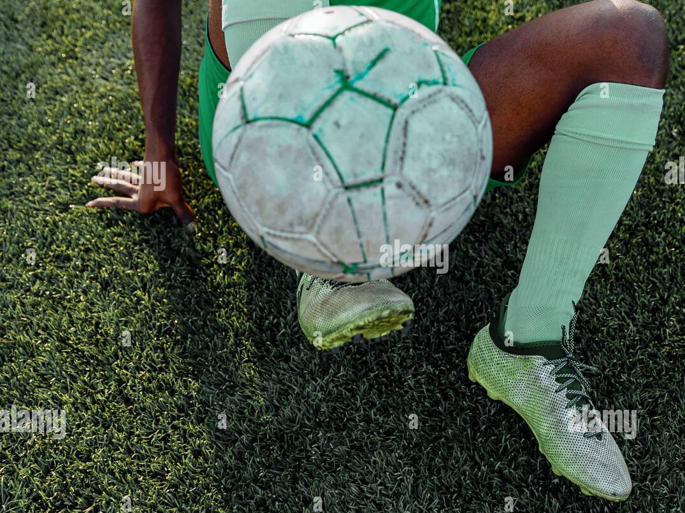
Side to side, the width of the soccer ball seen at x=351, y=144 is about 0.23 m.
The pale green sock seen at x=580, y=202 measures 0.09 m across.
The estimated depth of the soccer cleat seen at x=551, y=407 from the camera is 1.17 m.
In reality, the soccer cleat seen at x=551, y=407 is 0.10 m wide.
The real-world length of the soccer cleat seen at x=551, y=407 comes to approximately 0.25 m.
